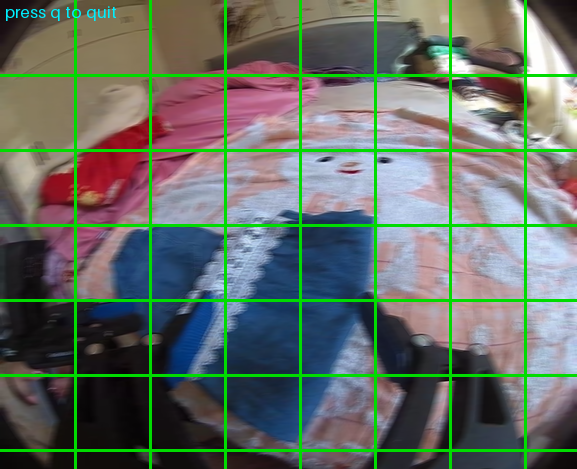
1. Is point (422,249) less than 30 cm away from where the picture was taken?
Yep.
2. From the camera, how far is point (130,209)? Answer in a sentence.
In this image, the depth of point (130,209) is roughly 52.4 cm.
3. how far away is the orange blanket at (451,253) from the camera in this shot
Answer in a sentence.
By my estimate, the orange blanket at (451,253) is 19.5 cm from the camera.
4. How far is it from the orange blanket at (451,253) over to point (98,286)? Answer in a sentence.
The straight-line distance between the orange blanket at (451,253) and point (98,286) is 59.1 cm.
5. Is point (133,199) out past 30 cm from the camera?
Yep.
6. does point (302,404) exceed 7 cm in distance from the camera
Yep.
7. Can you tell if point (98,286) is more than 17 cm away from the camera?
Yep.
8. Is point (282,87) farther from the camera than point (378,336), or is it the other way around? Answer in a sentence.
Seen from the camera, of point (282,87) and point (378,336) the further one is point (282,87).
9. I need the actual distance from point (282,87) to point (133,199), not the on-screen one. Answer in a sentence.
The actual distance between point (282,87) and point (133,199) is close to 82.3 cm.
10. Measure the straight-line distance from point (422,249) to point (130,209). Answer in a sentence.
Measured in 3D, the distance from point (422,249) to point (130,209) is 68.6 cm.
